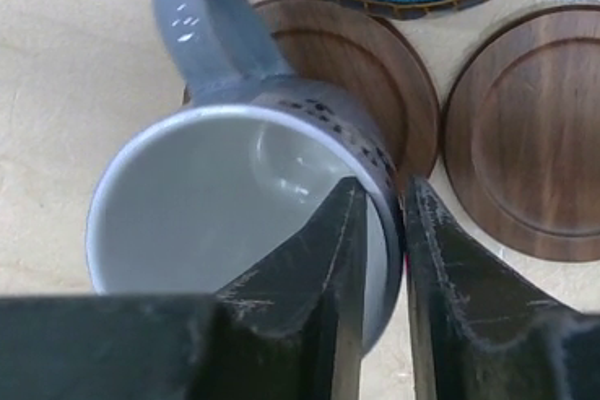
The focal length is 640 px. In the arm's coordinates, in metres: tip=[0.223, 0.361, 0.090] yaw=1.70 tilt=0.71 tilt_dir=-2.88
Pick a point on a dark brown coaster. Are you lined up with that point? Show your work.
Dark brown coaster: pixel (371, 82)
Where the gripper would land if lowered vertically: (385, 192)
Offset right in the image ≈ -0.013 m
Offset up in the image ≈ 0.018 m
Image right, in the arm's axes = (cos(yaw), sin(yaw)) = (cos(1.70), sin(1.70)) = (-0.129, 0.992)
Image up, in the arm's axes = (-sin(yaw), cos(yaw)) = (-0.992, -0.129)
Move = offset right * image right + offset up * image up = -0.013 * (-0.129, 0.992) + 0.018 * (-0.992, -0.129) = (-0.016, -0.015) m
Target = tip + move = (0.223, 0.361) + (-0.016, -0.015) = (0.207, 0.346) m
Distance to move = sqrt((-0.016)^2 + (-0.015)^2) = 0.022 m
Lined up (within 0.02 m)? 0.022 >= 0.02, so no
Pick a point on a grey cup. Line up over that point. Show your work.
Grey cup: pixel (225, 221)
Where the gripper would land if lowered vertically: (385, 192)
Offset right in the image ≈ -0.048 m
Offset up in the image ≈ -0.016 m
Image right, in the arm's axes = (cos(yaw), sin(yaw)) = (cos(1.70), sin(1.70)) = (-0.129, 0.992)
Image up, in the arm's axes = (-sin(yaw), cos(yaw)) = (-0.992, -0.129)
Move = offset right * image right + offset up * image up = -0.048 * (-0.129, 0.992) + (-0.016) * (-0.992, -0.129) = (0.022, -0.046) m
Target = tip + move = (0.223, 0.361) + (0.022, -0.046) = (0.245, 0.315) m
Distance to move = sqrt(0.022^2 + (-0.046)^2) = 0.051 m
Lined up before the move (within 0.02 m)? 0.051 >= 0.02, so no
